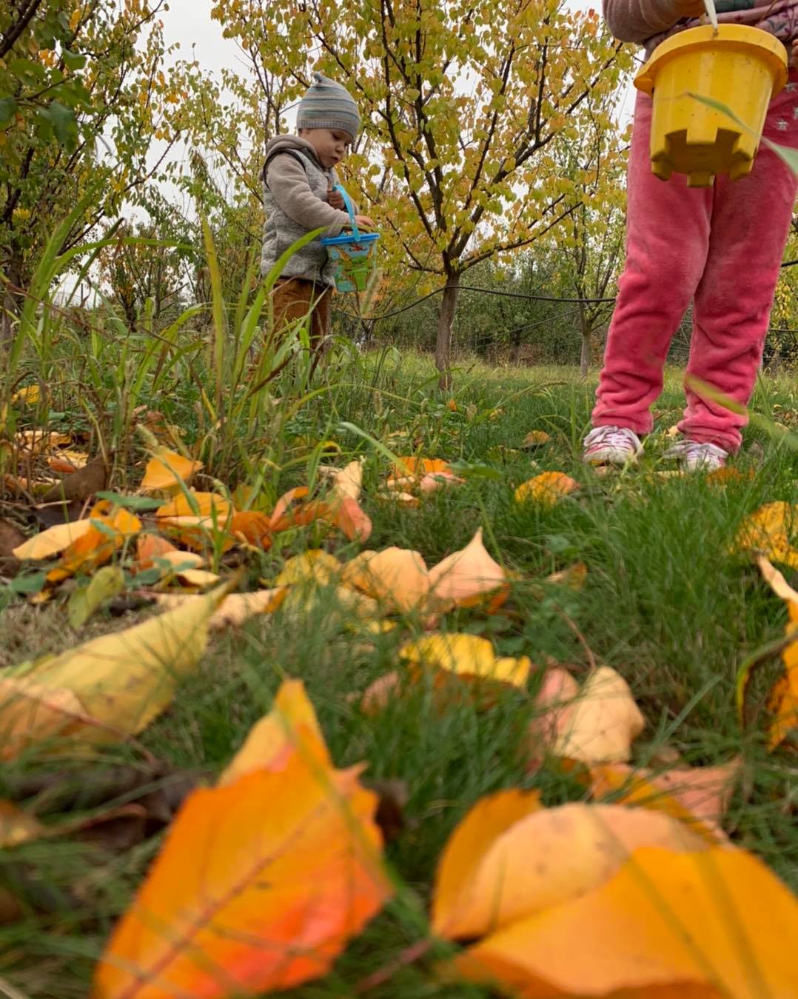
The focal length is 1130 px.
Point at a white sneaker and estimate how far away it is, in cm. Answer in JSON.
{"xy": [697, 455], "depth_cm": 152.6}
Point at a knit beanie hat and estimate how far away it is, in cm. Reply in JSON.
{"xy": [329, 107], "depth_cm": 263.6}
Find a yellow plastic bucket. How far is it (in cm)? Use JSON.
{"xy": [720, 80], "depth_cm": 130.4}
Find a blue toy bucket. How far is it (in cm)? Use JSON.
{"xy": [351, 252], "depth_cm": 214.7}
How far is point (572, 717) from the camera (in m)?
0.93
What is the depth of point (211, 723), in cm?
91.0
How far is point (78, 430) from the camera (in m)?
1.42
